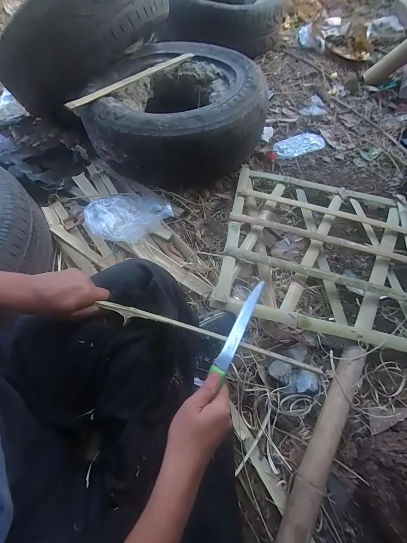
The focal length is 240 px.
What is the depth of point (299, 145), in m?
0.858
